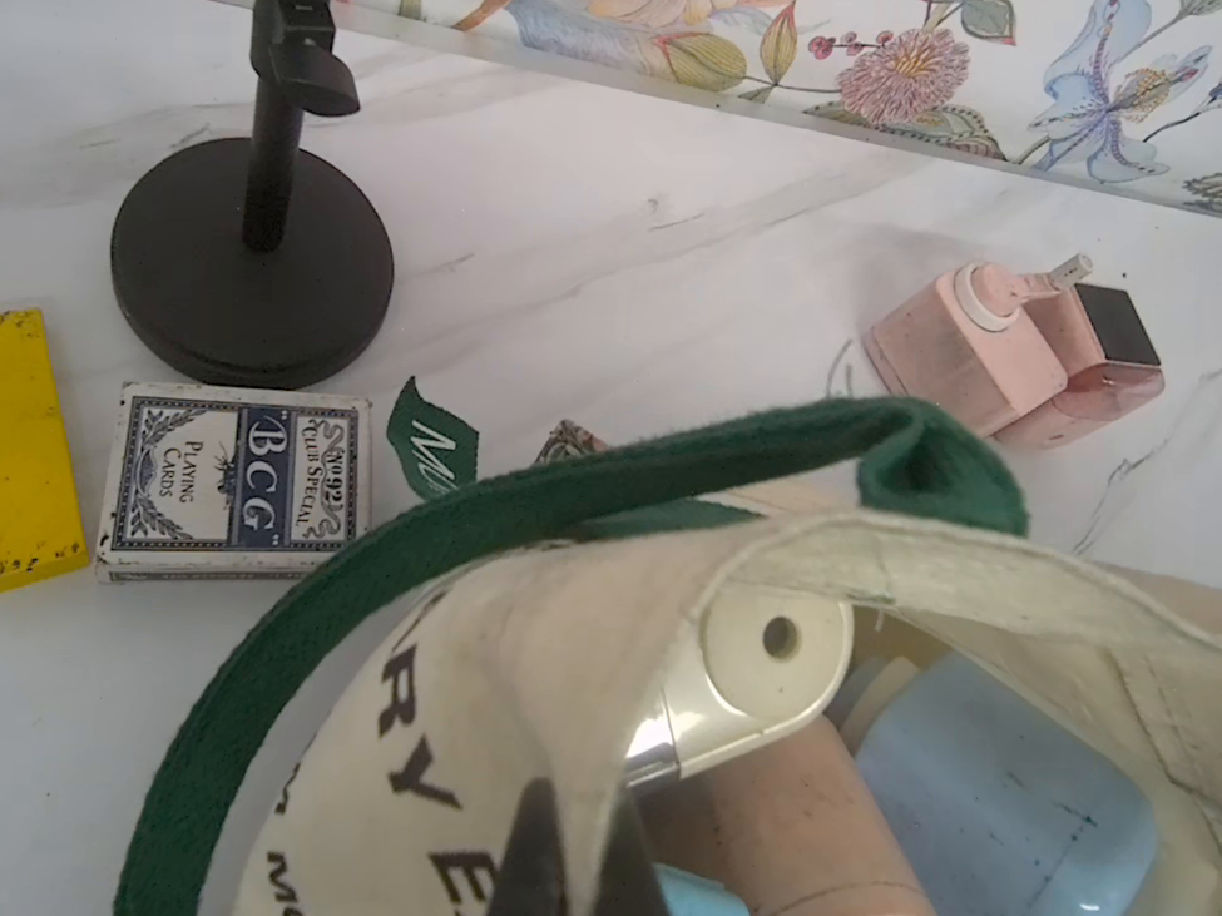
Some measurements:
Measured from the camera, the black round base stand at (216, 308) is 13.0 inches away.
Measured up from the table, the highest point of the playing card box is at 0.7 inches.
